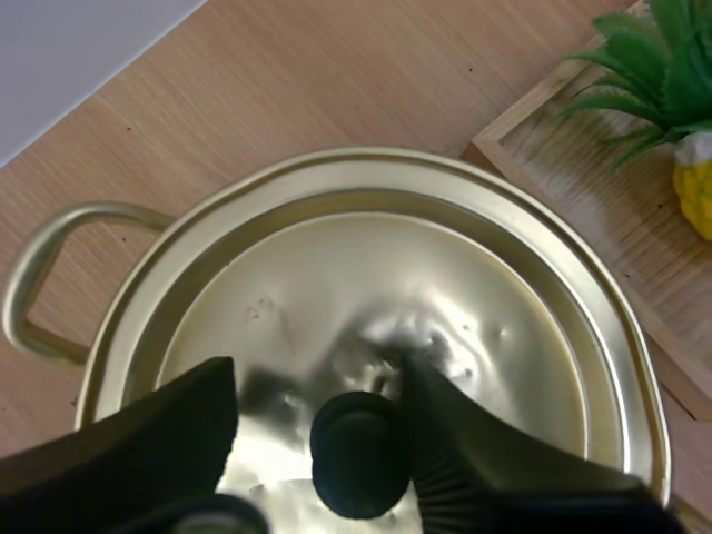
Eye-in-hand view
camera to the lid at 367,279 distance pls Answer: Its depth is about 132 mm.
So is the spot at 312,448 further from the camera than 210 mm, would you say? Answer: No.
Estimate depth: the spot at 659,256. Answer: It's 191 mm away.
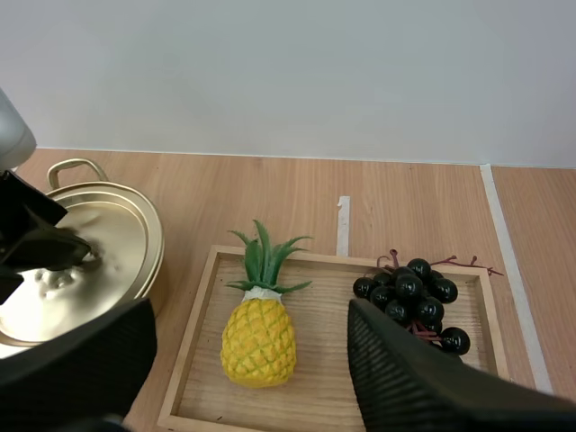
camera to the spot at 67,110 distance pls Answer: Its depth is about 424 mm.
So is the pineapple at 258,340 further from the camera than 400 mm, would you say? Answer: No.
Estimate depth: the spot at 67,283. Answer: It's 277 mm away.
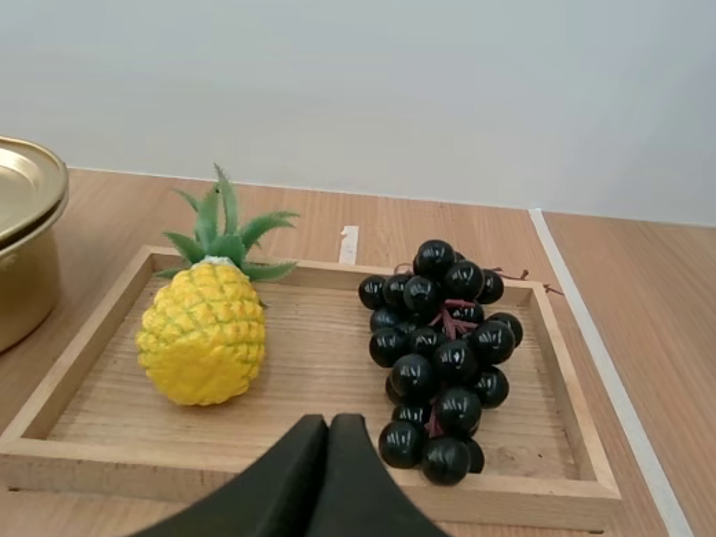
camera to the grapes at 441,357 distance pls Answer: Its depth is about 241 mm.
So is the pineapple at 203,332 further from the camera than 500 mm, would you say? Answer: No.
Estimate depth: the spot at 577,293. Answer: It's 377 mm away.
